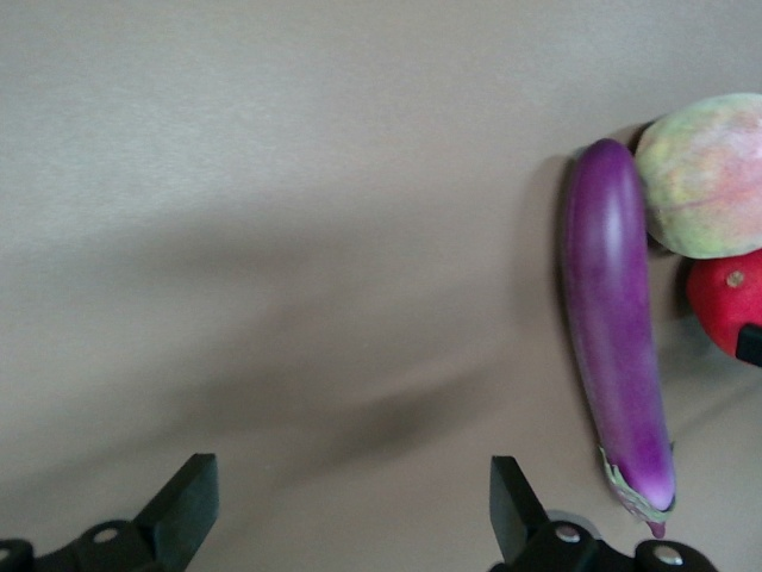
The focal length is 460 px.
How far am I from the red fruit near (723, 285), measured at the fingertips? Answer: From the end effector fingertips to the red fruit near (723, 285) it is 0.216m.
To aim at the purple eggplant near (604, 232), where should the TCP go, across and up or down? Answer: Aligning the claw with the purple eggplant near (604, 232) in the gripper's own frame takes 0.114m right and 0.085m up.
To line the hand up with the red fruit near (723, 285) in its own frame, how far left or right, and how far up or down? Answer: The sideways and vertical offset from the gripper's axis to the red fruit near (723, 285) is 0.190m right and 0.058m up.
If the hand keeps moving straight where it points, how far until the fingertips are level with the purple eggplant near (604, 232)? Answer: Depth-wise, along the approach, the purple eggplant near (604, 232) lies in front of the fingers by 0.061m.
